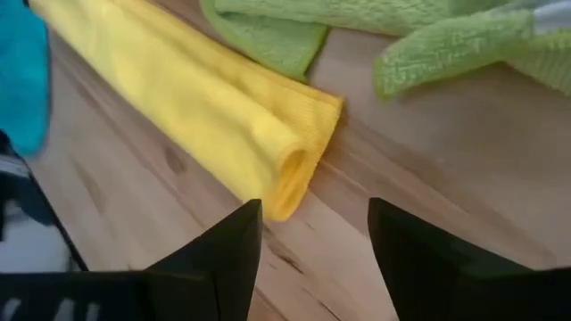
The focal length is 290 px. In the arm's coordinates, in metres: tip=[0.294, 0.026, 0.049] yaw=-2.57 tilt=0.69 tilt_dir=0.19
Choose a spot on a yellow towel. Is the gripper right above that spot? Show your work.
Yellow towel: pixel (251, 120)
Spot straight below the gripper: (378, 185)
Error right in the picture ≈ -0.066 m
Error up in the picture ≈ 0.034 m
Picture right, in the arm's axes = (cos(yaw), sin(yaw)) = (cos(-2.57), sin(-2.57)) = (-0.841, -0.541)
Picture up, in the arm's axes = (-sin(yaw), cos(yaw)) = (0.541, -0.841)
Move = error right * picture right + error up * picture up = -0.066 * (-0.841, -0.541) + 0.034 * (0.541, -0.841) = (0.074, 0.007) m
Goal = tip + move = (0.294, 0.026) + (0.074, 0.007) = (0.368, 0.033) m
Length of the move = sqrt(0.074^2 + 0.007^2) = 0.074 m
Lined up (within 0.02 m)? 0.074 >= 0.02, so no
